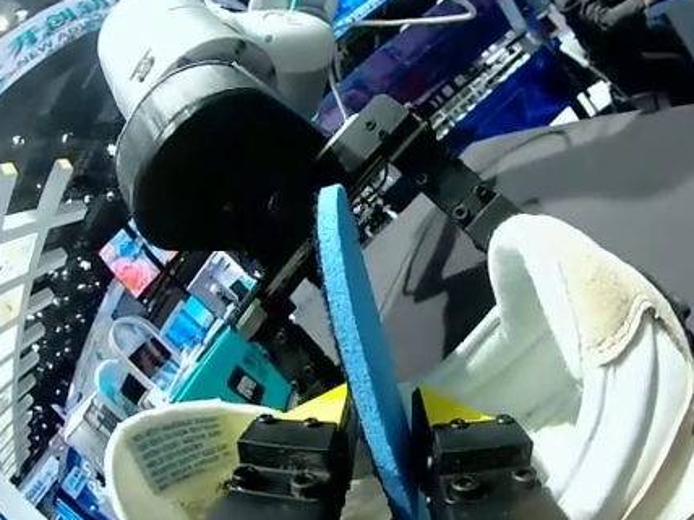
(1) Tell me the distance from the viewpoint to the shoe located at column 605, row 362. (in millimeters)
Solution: 52
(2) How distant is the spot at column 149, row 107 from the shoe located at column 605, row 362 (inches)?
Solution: 5.5
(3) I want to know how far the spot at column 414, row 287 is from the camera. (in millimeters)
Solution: 449
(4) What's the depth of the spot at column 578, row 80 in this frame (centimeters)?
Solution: 189.2
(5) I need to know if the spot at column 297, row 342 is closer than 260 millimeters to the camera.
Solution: yes
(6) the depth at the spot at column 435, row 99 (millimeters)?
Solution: 2278
